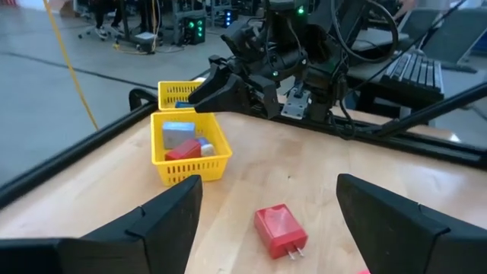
1. Does nudging the red block near (188,149) on its left side, as the camera sees it, move it farther or closer, relative to the red charger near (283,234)?
closer
2. Which one, the red block near (188,149) or the red charger, is not the leftmost of the two?
the red charger
